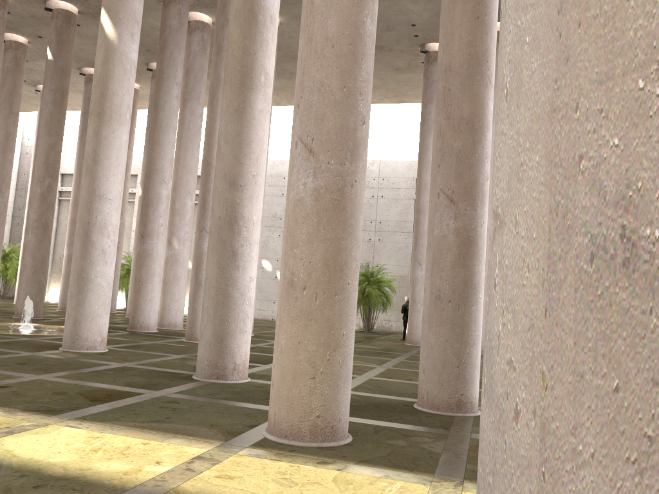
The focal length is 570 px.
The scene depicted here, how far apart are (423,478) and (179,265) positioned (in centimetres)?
1506

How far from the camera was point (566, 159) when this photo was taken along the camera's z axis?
113 cm

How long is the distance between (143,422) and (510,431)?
5170 mm

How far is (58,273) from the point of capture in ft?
106

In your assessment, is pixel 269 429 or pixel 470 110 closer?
pixel 269 429

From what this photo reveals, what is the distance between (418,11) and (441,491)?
54.5 ft

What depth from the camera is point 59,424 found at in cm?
533

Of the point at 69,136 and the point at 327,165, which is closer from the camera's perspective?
the point at 327,165

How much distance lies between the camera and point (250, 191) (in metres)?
8.80

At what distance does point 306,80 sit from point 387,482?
3756 mm

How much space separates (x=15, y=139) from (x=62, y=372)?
672 inches

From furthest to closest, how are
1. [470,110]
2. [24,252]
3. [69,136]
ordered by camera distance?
[69,136] → [24,252] → [470,110]

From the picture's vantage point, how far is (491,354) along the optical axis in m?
1.30

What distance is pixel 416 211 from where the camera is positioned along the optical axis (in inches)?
779

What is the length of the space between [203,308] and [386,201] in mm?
19578

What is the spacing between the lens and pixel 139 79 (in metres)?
25.6

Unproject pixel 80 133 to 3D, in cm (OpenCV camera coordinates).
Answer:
(-1076, -490, 2464)

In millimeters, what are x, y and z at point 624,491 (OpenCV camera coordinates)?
(509, 421, 985)

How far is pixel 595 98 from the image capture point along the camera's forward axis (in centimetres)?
110

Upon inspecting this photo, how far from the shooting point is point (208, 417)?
6.07 metres

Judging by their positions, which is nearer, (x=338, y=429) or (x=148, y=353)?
(x=338, y=429)

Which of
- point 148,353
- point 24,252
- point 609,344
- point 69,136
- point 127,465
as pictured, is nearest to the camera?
point 609,344

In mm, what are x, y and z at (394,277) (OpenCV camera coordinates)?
(3089, 1446, 26988)
